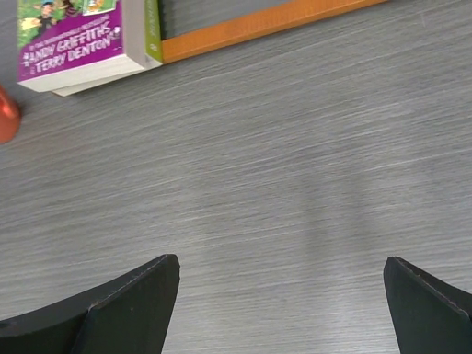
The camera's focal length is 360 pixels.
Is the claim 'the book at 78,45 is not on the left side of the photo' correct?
No
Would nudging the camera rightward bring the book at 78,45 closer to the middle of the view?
No
